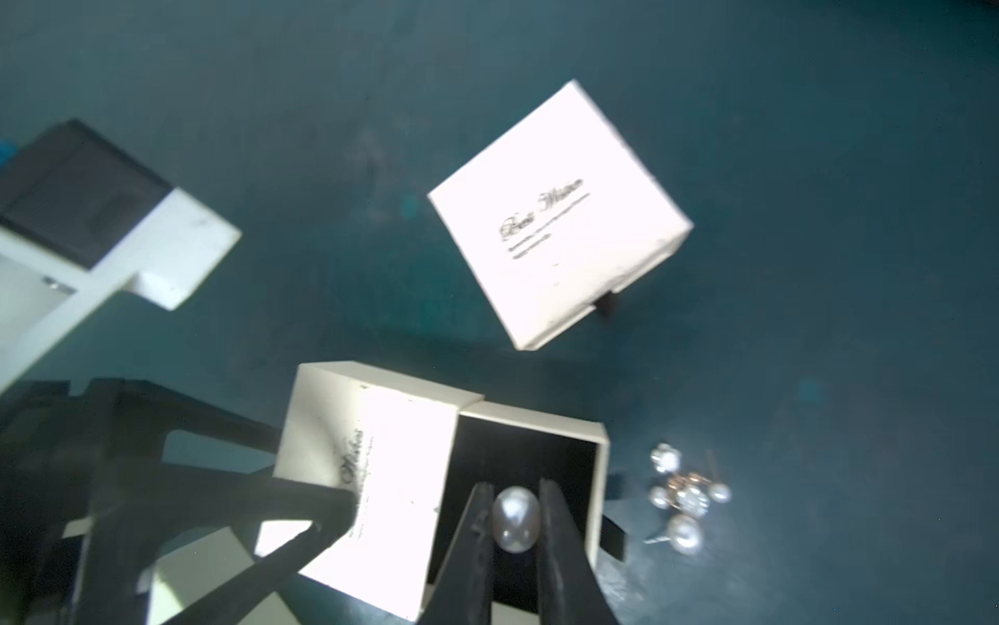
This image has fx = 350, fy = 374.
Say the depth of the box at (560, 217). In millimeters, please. about 146 mm
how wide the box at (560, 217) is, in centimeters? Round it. about 8 cm
